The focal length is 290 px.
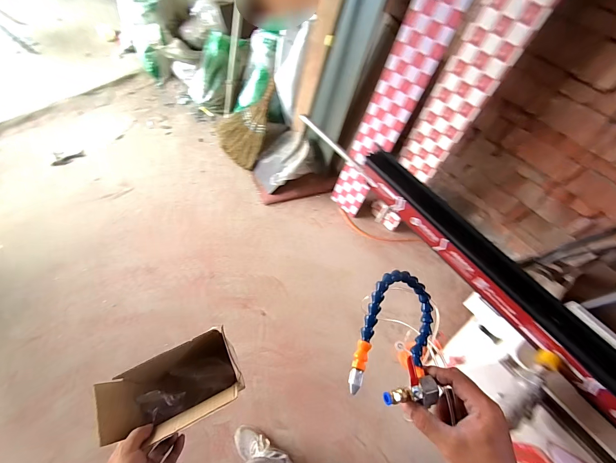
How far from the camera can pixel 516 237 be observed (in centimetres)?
154.0

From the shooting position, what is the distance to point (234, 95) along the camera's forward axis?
2.130m

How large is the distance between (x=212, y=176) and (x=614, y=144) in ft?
6.295

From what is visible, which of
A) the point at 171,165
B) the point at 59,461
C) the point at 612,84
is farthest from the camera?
the point at 171,165

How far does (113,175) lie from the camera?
193.7 cm

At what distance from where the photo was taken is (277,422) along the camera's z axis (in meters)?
1.309

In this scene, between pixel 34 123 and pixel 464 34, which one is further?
pixel 34 123

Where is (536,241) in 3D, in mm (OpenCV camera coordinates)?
(1161, 53, 1484)

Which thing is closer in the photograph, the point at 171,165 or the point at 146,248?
the point at 146,248

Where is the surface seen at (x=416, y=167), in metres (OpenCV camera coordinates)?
(0.520, -0.308, 1.404)

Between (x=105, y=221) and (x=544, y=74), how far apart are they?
7.347 ft

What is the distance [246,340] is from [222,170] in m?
1.111

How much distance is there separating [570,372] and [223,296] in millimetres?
1373

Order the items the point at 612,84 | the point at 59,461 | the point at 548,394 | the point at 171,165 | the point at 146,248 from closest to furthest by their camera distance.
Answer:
1. the point at 548,394
2. the point at 612,84
3. the point at 59,461
4. the point at 146,248
5. the point at 171,165

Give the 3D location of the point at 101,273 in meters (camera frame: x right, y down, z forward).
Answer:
(-1.113, 0.224, 1.576)

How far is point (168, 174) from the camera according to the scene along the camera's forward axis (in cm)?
192.4

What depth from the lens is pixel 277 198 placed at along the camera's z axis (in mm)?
1856

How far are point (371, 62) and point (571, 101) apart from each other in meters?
0.806

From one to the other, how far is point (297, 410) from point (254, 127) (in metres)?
1.701

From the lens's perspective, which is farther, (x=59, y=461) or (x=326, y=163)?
(x=326, y=163)

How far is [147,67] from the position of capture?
7.599 feet

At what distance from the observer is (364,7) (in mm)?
1269

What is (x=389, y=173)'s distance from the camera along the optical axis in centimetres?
91.3
